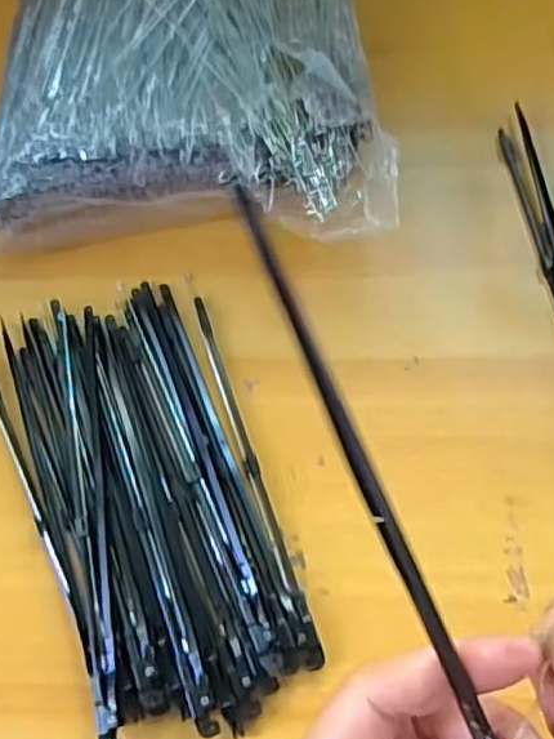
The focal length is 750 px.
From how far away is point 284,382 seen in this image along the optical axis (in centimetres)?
36.0

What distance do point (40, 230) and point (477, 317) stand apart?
0.225 m

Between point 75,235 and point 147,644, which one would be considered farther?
point 75,235

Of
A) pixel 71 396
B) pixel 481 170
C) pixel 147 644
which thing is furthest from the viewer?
pixel 481 170

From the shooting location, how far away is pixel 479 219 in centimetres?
40.0

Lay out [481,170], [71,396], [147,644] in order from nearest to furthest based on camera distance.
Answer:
[147,644] < [71,396] < [481,170]

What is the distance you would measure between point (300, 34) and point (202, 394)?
194 mm

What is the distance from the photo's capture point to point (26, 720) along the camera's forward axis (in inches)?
11.81

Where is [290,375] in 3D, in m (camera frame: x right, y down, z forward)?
(0.006, 0.003, 0.362)

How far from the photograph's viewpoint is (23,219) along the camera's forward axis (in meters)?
0.376

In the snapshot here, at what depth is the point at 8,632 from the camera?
0.313m

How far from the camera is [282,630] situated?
0.308 meters

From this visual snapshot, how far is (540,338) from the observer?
0.369 m

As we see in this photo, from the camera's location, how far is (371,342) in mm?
369

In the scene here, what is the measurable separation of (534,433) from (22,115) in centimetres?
28.7

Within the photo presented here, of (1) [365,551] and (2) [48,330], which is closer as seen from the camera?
(1) [365,551]

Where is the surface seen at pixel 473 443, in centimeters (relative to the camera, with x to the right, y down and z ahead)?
(8.9, 3.3, 35.0)

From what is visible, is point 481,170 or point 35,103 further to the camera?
point 481,170

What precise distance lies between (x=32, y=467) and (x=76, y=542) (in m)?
0.043

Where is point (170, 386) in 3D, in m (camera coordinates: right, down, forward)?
(-0.050, 0.008, 0.354)

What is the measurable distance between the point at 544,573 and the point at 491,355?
0.331 feet

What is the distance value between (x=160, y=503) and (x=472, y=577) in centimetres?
13.5

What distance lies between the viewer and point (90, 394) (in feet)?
1.141
